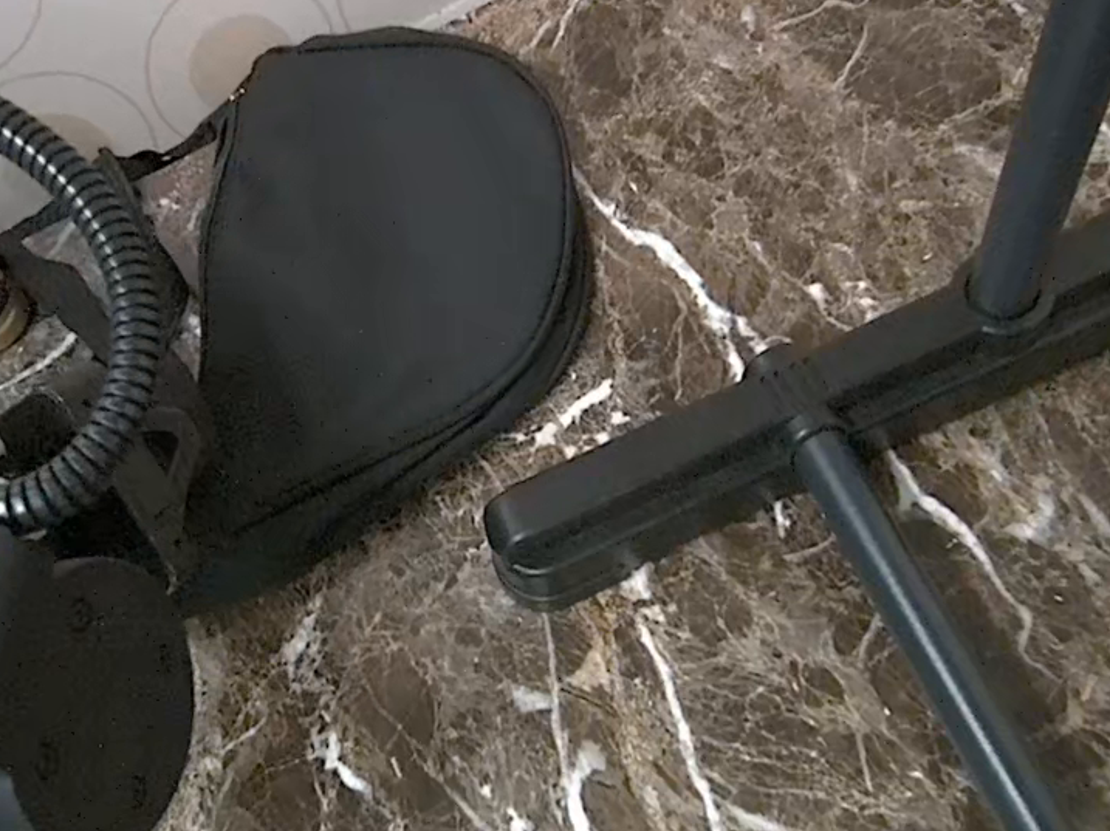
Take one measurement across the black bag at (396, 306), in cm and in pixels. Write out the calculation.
Physical size ≈ 16.6 cm
Endpoints: (204, 331), (591, 281)
Size in the image = √((591 - 204)² + (331 - 281)²) = 390 px
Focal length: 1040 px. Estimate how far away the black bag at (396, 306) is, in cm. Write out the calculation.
Depth = focal length · physical size / size in the image = 1040 · 16.6 / 390 = 44.3 cm
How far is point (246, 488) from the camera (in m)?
0.406
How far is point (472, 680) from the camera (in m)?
0.374
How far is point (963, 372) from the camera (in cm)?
36.0
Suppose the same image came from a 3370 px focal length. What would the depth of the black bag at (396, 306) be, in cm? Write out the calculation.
Depth = focal length · physical size / size in the image = 3370 · 16.6 / 390 = 143.4 cm
